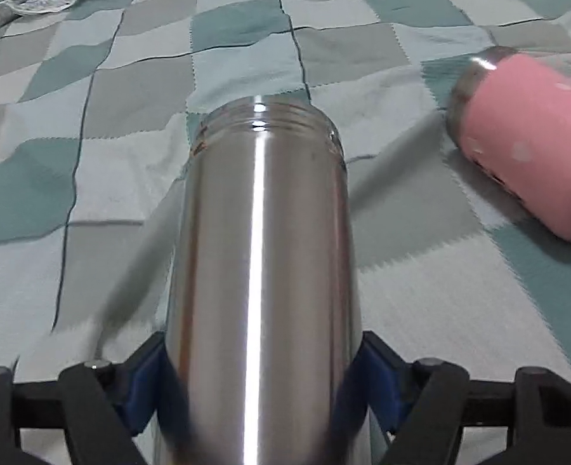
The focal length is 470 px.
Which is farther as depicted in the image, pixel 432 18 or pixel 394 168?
pixel 432 18

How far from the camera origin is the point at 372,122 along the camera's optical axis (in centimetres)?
32.3

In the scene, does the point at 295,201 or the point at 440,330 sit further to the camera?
the point at 440,330

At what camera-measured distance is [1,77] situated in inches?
19.19

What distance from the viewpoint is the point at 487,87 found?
0.829 ft

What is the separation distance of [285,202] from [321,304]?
3.2 centimetres

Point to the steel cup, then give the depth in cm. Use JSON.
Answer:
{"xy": [263, 279], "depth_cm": 12.5}

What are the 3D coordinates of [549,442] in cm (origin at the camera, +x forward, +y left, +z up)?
(6.3, -4.4, -3.4)

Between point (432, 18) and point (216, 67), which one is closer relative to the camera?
point (216, 67)

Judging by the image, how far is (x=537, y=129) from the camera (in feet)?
0.75

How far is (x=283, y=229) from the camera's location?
0.437ft

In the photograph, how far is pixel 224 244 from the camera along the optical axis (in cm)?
13.2

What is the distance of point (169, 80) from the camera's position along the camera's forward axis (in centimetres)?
40.7

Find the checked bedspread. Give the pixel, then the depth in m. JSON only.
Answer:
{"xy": [16, 196], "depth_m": 0.328}

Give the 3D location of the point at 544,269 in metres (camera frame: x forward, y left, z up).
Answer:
(0.238, -0.146, -0.021)

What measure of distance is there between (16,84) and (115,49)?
125 millimetres

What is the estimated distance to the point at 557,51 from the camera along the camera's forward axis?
0.39 metres

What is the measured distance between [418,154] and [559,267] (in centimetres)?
11.8
